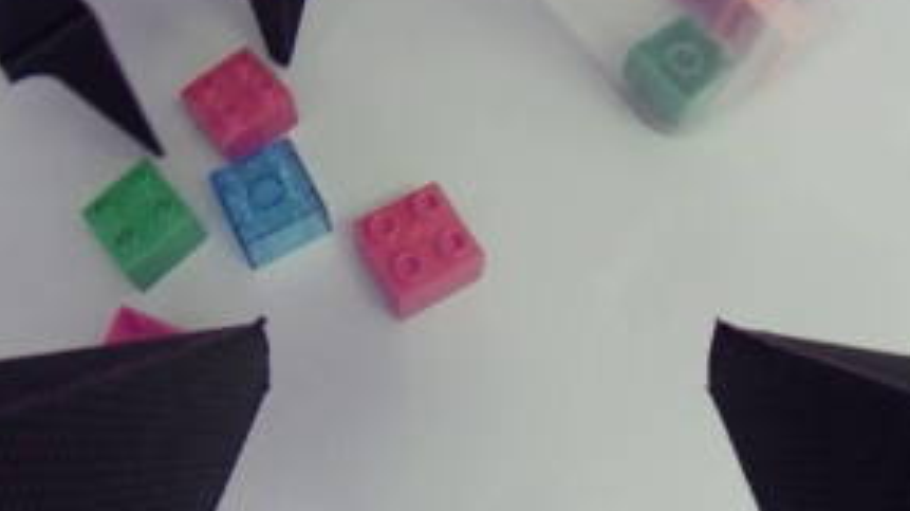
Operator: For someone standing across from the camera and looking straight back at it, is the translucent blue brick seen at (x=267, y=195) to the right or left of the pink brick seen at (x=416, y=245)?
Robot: right
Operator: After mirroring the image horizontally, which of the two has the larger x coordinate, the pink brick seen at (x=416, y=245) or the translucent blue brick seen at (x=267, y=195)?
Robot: the translucent blue brick
